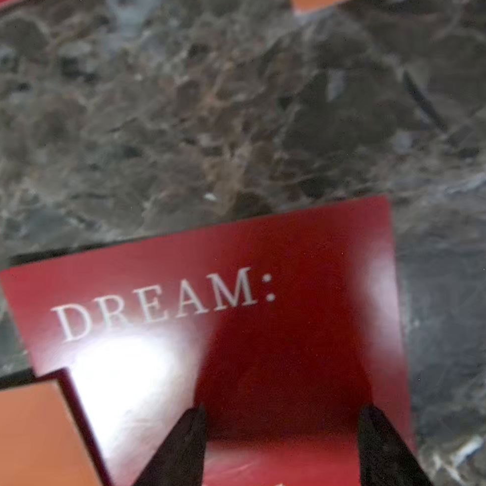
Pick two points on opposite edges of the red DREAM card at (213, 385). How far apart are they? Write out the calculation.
Real size ≈ 9.0 cm
Edge pixels: (83, 410), (403, 351)
Size in pixels = √((403 - 83)² + (410 - 351)²) = 325 px
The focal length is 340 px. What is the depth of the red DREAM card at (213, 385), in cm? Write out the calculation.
Depth = focal length × real size / size in pixels = 340 × 9.0 / 325 = 9.4 cm
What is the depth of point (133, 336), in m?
0.090
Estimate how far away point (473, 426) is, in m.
0.096
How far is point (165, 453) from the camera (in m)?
0.074
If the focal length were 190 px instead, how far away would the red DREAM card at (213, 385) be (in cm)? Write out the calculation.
Depth = focal length × real size / size in pixels = 190 × 9.0 / 325 = 5.3 cm
